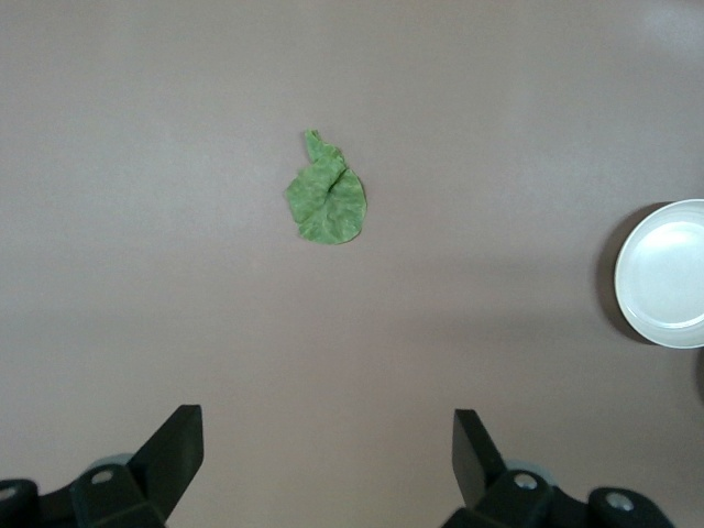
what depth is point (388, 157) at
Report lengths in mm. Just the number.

563

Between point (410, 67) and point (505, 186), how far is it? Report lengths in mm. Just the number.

199

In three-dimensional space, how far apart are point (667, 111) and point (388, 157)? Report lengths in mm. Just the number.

371

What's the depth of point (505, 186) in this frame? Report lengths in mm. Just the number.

567

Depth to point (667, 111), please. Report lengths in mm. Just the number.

555

